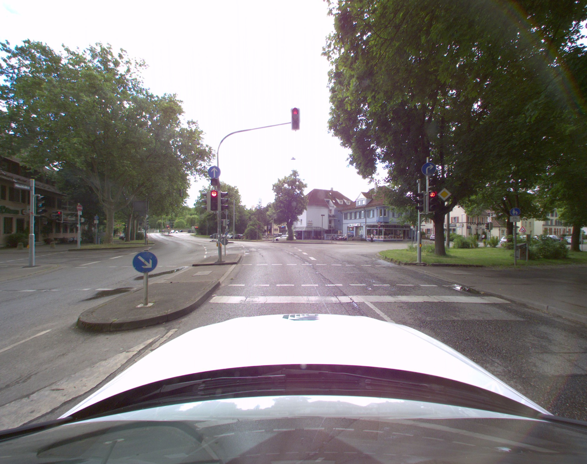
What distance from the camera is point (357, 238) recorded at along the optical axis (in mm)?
47647

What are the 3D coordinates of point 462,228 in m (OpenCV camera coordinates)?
(37.86, -0.47, 50.34)

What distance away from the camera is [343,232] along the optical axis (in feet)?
179

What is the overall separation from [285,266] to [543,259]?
15399 millimetres

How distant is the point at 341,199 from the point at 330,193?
4.33 meters

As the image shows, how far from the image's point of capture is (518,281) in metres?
6.95

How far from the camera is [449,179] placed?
13257 mm

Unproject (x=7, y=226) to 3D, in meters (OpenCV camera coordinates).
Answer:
(-28.27, -0.43, 21.38)

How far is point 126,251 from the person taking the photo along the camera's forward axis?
19.2m

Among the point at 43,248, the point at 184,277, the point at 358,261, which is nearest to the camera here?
the point at 184,277

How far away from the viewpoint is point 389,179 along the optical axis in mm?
16346

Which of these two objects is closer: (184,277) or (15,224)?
(184,277)

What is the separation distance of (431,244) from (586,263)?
315 inches

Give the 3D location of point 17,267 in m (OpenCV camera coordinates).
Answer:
(-13.06, 1.70, 10.24)

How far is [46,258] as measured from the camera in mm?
14909

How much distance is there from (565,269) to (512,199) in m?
17.4

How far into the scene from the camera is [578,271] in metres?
9.24

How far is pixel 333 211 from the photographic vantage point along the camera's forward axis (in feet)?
198

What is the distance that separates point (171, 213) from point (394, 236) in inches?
2001

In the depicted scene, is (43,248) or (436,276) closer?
(436,276)

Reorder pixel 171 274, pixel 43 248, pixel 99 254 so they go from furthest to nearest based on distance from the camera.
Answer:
1. pixel 43 248
2. pixel 99 254
3. pixel 171 274

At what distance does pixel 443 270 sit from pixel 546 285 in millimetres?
2845
